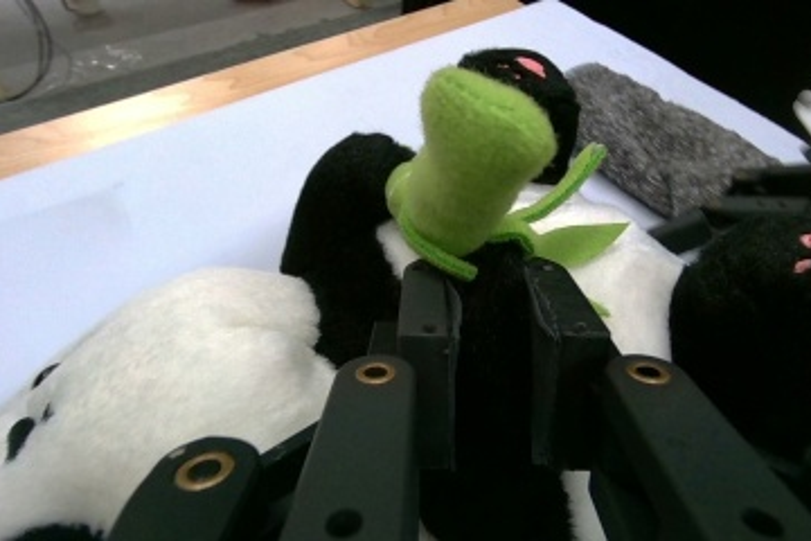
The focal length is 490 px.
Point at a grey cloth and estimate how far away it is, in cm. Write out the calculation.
Location: (676, 154)
Endpoints: (633, 194), (678, 106)
Span in the image = √((678 - 633)² + (194 - 106)²) = 99 px
True span ≈ 7.0 cm
Distance = focal length × true span / span in the image = 490 × 7.0 / 99 = 34.6 cm
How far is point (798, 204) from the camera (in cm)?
24.5
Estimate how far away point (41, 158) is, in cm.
30.5
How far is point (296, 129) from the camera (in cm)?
32.8
